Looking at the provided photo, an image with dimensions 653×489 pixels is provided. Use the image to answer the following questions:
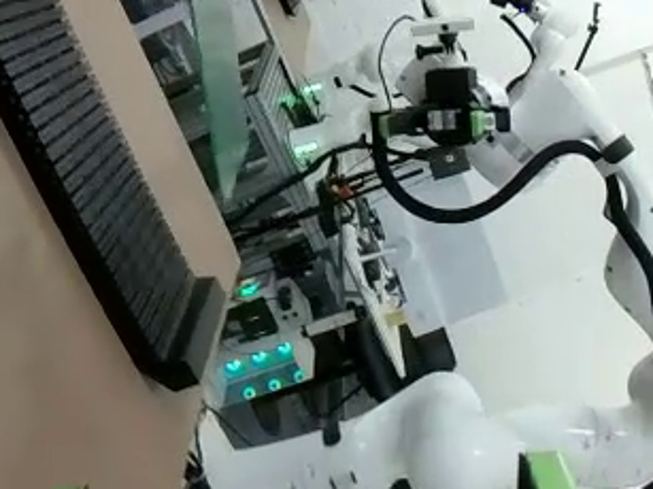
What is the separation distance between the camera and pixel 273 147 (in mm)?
2507

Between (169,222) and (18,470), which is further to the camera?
(169,222)

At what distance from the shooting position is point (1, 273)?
1.726 feet

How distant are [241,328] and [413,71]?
7.084 ft

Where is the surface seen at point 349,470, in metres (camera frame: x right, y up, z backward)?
(0.032, -0.293, -0.970)

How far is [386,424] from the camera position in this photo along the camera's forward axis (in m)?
1.001

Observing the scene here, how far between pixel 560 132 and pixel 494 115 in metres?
0.163

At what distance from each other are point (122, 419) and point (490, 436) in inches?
19.40

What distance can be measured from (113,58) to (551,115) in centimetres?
54.3

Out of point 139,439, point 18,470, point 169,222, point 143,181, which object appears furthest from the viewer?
point 169,222

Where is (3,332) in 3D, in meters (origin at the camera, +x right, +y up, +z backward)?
(-0.226, -0.061, -0.506)

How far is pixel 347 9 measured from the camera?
4117 mm

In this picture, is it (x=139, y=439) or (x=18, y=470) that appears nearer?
(x=18, y=470)

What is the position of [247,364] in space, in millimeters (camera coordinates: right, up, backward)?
(-297, -456, -2889)

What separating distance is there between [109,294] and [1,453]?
0.753 ft

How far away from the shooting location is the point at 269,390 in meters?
2.964

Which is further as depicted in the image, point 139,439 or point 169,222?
point 169,222

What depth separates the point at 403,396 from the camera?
3.375 feet

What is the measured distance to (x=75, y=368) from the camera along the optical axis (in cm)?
58.4

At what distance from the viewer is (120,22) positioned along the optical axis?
93.3 centimetres

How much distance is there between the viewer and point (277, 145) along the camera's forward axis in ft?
8.212

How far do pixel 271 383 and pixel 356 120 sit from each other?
107.8 centimetres

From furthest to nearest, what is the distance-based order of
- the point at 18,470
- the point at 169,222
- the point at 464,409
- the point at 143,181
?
the point at 464,409 > the point at 169,222 > the point at 143,181 > the point at 18,470
